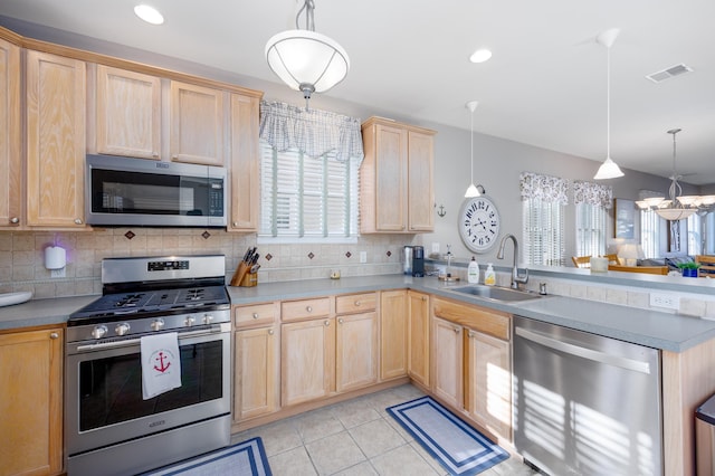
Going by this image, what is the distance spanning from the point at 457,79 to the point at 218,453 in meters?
3.41

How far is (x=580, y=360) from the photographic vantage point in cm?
146

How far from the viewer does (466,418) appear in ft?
7.07

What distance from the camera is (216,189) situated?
220 cm

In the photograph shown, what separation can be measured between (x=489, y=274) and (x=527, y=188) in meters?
2.59

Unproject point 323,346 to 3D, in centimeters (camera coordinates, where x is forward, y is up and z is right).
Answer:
(232, -84, -26)

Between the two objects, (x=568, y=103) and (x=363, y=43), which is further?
(x=568, y=103)

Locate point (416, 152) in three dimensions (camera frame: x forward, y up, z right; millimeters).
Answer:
(3107, 888, 609)

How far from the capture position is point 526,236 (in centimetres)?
448

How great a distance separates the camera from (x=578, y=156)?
17.0 feet

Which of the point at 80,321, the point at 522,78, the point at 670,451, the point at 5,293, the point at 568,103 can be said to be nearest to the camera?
the point at 670,451

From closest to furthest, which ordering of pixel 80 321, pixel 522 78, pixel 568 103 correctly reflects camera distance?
pixel 80 321 → pixel 522 78 → pixel 568 103

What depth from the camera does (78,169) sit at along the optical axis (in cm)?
187

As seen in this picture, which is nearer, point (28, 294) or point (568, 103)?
point (28, 294)

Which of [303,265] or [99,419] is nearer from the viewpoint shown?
[99,419]

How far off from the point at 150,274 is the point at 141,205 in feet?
1.75

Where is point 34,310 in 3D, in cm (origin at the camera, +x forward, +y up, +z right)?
(169, -41, -183)

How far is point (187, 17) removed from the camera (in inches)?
76.6

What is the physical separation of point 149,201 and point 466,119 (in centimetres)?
336

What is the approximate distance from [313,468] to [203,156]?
2.19m

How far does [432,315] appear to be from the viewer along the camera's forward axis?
2445mm

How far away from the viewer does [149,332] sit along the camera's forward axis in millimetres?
1713

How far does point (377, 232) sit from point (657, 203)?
5.23 metres
